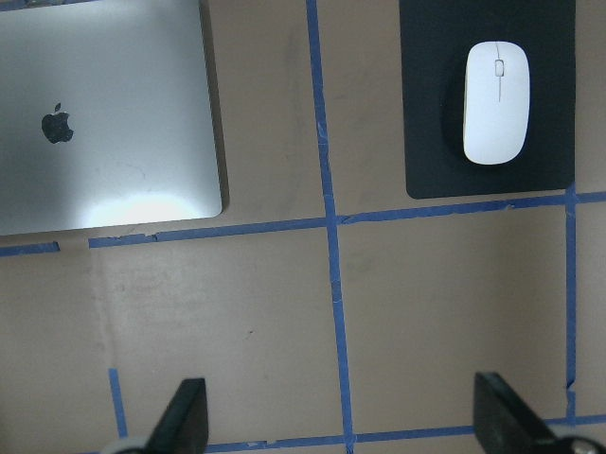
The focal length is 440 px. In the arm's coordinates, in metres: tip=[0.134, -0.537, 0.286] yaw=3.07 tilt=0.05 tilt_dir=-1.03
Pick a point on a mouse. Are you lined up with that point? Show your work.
Mouse: pixel (497, 73)
Where the gripper would land: (325, 262)
Gap right in the picture ≈ 0.158 m
Gap up in the picture ≈ 0.176 m
Picture right, in the arm's axes = (cos(yaw), sin(yaw)) = (cos(3.07), sin(3.07)) = (-0.997, 0.072)
Picture up, in the arm's axes = (-sin(yaw), cos(yaw)) = (-0.072, -0.997)
Move = gap right · picture right + gap up · picture up = 0.158 · (-0.997, 0.072) + 0.176 · (-0.072, -0.997) = (-0.170, -0.164) m
New position = tip + move = (0.134, -0.537) + (-0.170, -0.164) = (-0.036, -0.701) m
Length of the move = √((-0.170)² + (-0.164)²) = 0.236 m
Lined up (within 0.02 m)? 0.236 ≥ 0.02, so no
